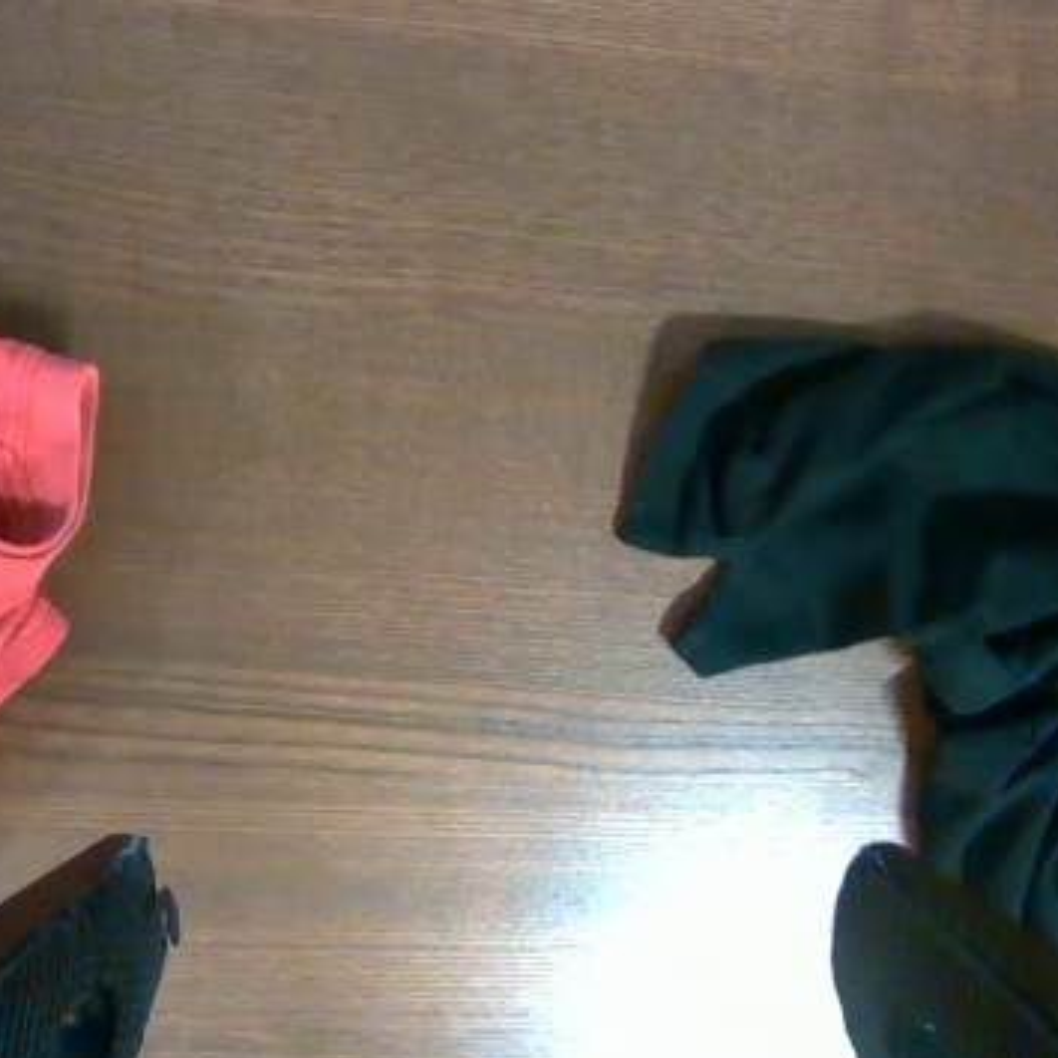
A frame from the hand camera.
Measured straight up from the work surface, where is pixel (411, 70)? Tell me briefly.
It's 0.0 cm up.
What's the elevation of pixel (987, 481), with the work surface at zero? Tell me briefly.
It's 2.2 cm up.
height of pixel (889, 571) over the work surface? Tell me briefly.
Its height is 2.6 cm.
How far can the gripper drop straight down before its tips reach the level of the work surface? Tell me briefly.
The drop is 27.2 cm.
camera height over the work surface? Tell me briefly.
The camera is at 36.5 cm.
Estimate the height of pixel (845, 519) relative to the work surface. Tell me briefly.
It's 1.9 cm up.
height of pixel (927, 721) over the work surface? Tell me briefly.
It's 0.0 cm up.
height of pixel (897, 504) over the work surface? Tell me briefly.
Its height is 2.1 cm.
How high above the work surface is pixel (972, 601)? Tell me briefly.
Its height is 3.9 cm.
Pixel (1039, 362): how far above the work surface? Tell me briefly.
It's 1.6 cm up.
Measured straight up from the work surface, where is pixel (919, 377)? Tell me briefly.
It's 2.3 cm up.
